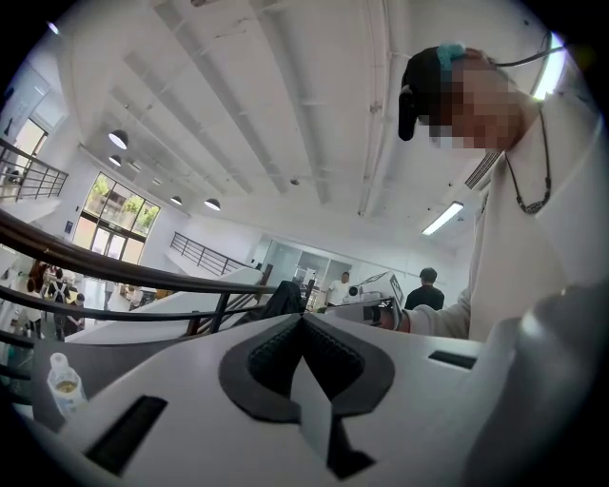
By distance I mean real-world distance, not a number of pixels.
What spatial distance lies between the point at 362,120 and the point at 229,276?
3611 millimetres

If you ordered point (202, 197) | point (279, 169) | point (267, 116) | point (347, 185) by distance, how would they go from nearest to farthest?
point (267, 116)
point (347, 185)
point (279, 169)
point (202, 197)

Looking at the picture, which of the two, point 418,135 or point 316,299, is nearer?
point 418,135

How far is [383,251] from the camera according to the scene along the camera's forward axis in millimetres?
3427

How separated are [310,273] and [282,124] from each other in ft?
15.464

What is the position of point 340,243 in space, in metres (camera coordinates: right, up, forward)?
(1.062, -0.025, 3.842)

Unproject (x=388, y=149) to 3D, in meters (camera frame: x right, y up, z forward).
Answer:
(1.271, 1.359, 1.686)

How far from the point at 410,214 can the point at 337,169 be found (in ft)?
6.804

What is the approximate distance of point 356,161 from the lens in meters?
2.443

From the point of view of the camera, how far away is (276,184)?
162.57 inches

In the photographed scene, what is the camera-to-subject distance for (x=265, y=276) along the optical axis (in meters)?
3.830

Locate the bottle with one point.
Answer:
(62, 380)

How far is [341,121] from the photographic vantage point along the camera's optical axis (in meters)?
1.804

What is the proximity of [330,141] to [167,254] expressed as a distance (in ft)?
24.919

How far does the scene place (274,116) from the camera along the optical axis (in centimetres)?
211.0

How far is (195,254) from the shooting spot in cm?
496.6

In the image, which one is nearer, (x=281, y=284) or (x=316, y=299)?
(x=281, y=284)

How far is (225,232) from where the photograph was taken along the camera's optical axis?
16.411ft
